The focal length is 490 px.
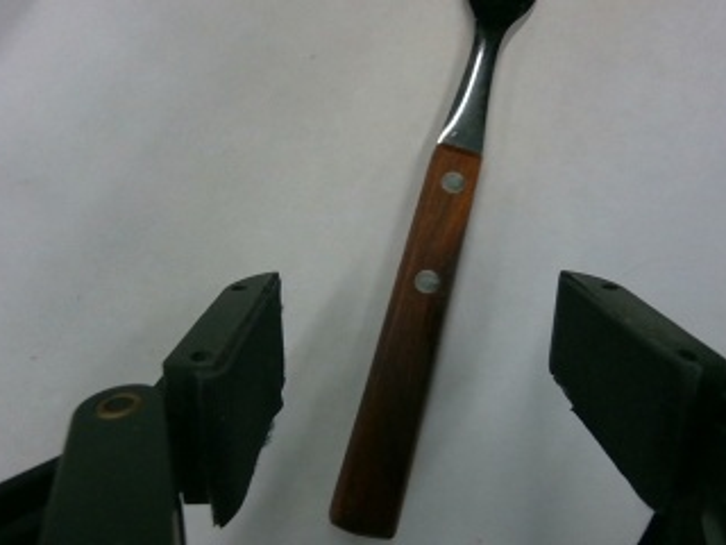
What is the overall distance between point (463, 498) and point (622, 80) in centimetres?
12.6

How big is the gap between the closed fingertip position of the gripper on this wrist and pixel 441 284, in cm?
1.4

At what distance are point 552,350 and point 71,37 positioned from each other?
15.4cm

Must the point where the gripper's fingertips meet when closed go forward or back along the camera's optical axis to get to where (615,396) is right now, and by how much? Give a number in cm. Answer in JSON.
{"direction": "back", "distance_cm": 3.5}

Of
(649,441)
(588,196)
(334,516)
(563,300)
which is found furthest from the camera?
(588,196)

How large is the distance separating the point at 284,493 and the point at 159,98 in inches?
4.40

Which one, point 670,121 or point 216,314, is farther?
point 670,121

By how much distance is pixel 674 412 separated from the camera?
2.58 inches

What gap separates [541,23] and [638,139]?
4.5 cm

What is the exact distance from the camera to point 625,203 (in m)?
0.136

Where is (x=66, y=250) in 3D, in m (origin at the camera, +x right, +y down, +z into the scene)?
(-0.078, -0.006, 0.132)

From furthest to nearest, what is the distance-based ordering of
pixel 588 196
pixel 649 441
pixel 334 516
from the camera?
pixel 588 196 → pixel 334 516 → pixel 649 441

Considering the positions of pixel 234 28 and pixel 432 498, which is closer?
pixel 432 498

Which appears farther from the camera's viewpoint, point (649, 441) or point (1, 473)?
point (1, 473)

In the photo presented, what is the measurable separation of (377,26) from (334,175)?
48mm

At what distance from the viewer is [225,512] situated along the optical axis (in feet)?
0.230

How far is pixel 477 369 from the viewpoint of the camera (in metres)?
0.128

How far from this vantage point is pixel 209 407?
64 millimetres

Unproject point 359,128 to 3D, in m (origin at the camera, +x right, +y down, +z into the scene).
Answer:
(-0.001, -0.041, 0.139)

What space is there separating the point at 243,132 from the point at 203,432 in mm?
95

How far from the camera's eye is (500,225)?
13.4 centimetres

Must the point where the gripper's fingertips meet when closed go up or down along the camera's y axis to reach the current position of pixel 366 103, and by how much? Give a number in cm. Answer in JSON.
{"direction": "up", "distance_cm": 5.6}

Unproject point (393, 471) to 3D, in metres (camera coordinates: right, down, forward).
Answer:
(0.007, 0.047, 0.117)

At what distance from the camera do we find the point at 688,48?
144mm

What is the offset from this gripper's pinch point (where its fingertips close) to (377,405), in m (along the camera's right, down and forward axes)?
(-0.010, 0.025, 0.006)

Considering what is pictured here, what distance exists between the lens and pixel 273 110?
0.457ft

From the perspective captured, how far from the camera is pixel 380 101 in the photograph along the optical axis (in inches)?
5.51
